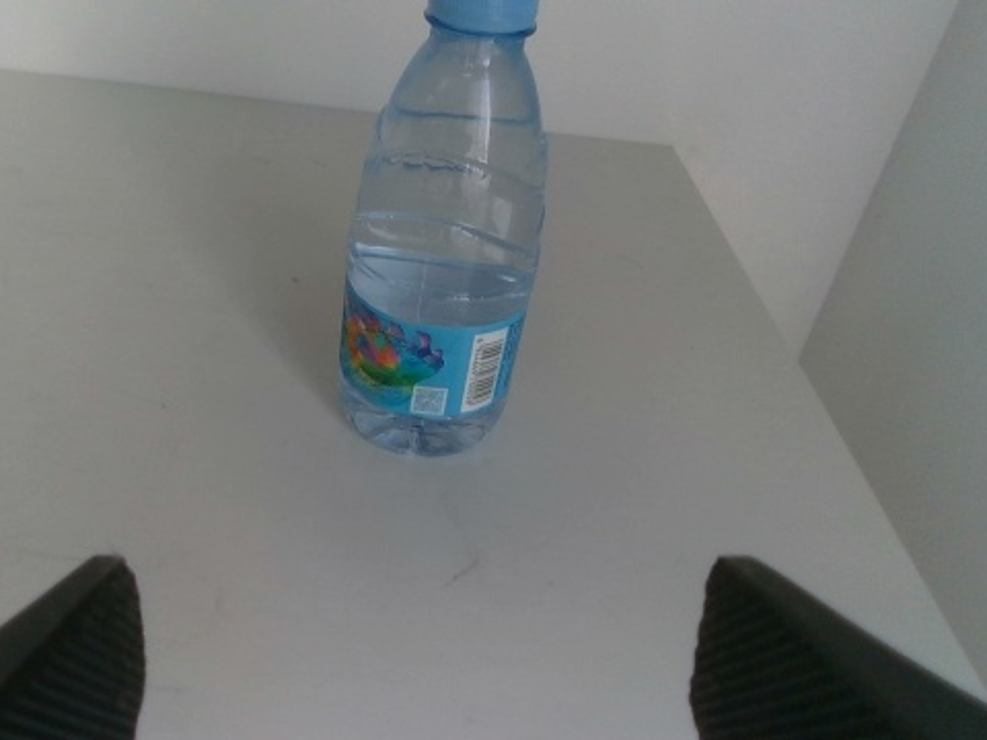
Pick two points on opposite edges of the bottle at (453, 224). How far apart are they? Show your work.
Physical size ≈ 6.0 cm
Endpoints: (356, 213), (538, 235)
Size in pixels = √((538 - 356)² + (235 - 213)²) = 183 px
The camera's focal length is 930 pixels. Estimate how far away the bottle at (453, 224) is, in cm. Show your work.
Distance from the camera = focal length · physical size / size in pixels = 930 · 6.0 / 183 = 30.5 cm
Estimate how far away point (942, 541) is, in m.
0.530
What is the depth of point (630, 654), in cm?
28.1
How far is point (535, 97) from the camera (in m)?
0.282
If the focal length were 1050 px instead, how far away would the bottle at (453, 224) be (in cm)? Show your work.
Distance from the camera = focal length · physical size / size in pixels = 1050 · 6.0 / 183 = 34.4 cm
